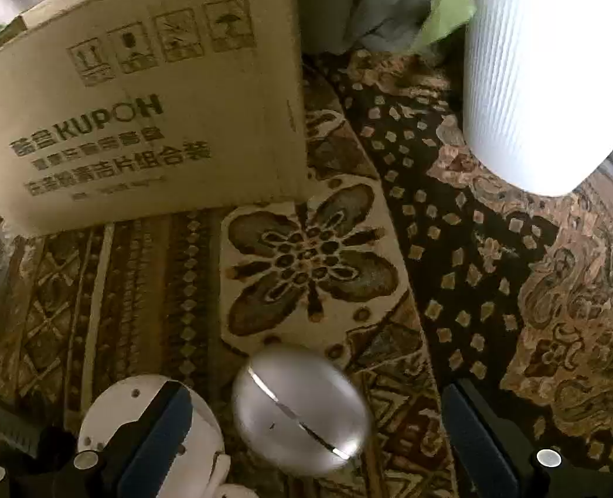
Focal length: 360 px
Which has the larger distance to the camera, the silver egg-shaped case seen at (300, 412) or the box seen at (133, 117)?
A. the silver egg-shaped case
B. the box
B
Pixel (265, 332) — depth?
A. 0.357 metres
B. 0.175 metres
B
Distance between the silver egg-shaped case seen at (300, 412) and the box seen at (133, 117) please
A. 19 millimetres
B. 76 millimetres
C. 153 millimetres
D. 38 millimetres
C
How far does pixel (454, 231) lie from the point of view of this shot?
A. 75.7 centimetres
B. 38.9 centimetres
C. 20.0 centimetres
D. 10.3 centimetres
C
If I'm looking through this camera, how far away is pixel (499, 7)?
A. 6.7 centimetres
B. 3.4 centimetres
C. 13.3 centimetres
C
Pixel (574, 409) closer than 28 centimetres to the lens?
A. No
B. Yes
B
